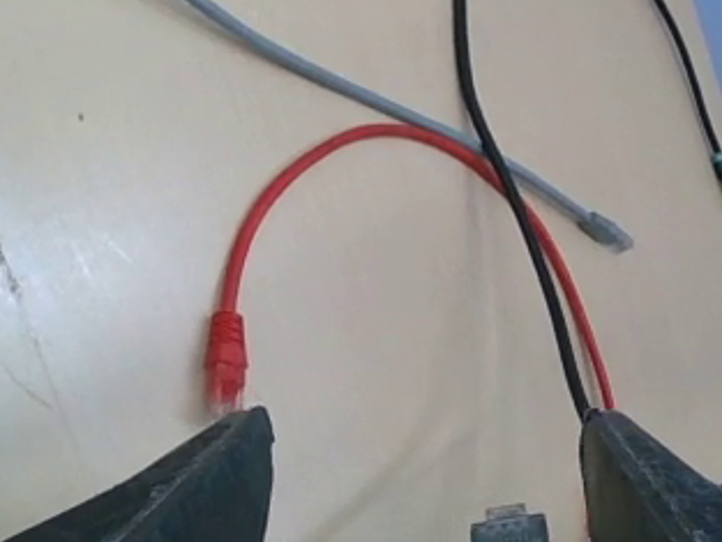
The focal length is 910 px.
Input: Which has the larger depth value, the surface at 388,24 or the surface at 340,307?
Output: the surface at 388,24
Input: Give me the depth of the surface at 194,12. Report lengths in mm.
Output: approx. 379 millimetres
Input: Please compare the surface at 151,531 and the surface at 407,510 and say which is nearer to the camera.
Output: the surface at 151,531
